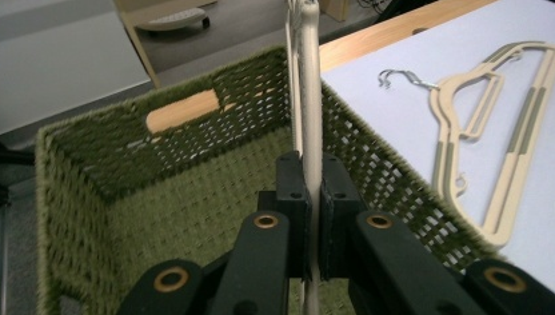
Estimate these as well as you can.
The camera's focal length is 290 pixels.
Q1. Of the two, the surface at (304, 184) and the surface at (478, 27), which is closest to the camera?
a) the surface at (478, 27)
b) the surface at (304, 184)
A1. b

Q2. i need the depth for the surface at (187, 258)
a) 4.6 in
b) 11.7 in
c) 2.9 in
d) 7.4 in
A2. b

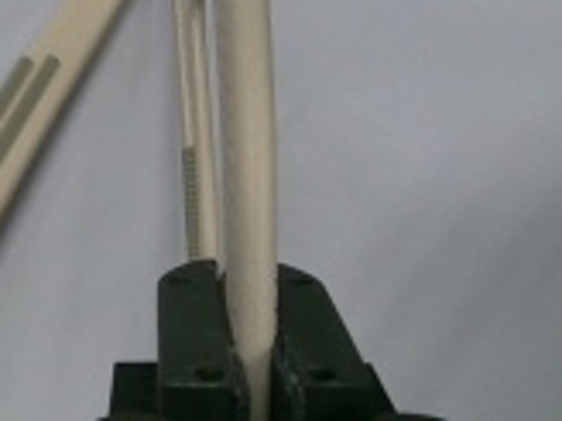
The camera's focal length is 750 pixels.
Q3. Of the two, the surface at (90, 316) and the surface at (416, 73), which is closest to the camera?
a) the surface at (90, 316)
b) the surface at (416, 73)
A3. a

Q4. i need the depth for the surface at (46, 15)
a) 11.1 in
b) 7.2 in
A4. a

